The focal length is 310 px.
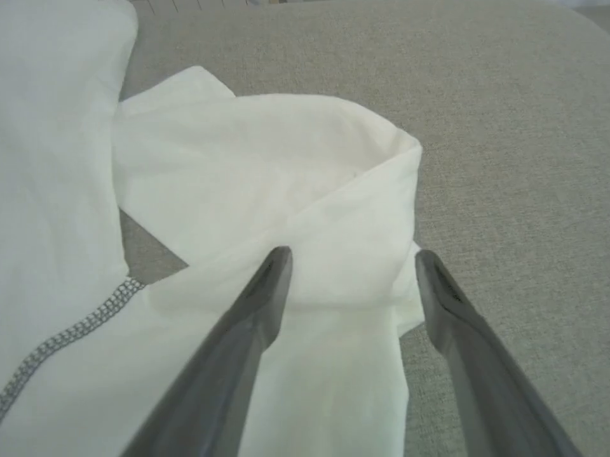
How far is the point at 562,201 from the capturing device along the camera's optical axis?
0.168m

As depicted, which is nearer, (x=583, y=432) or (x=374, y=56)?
(x=583, y=432)

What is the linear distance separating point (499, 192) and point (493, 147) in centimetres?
3.6

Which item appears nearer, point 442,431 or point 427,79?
point 442,431

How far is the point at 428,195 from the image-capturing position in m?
0.173

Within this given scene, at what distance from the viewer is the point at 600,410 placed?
120mm

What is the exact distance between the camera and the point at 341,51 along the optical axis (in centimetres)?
24.1

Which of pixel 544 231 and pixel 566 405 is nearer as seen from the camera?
pixel 566 405

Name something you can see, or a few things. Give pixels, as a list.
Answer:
- folded sleeve (291, 190)

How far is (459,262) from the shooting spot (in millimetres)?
154

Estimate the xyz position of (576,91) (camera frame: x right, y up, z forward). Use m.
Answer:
(0.205, 0.104, 0.211)

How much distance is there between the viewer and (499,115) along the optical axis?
20.3 cm

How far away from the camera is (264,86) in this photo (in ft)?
0.739

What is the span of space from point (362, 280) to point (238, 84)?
0.550ft

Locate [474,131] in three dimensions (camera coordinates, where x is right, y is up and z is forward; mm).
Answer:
(113, 65, 196)

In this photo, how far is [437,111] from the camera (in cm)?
20.6

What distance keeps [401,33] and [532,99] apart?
0.116m

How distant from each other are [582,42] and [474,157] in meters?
0.167
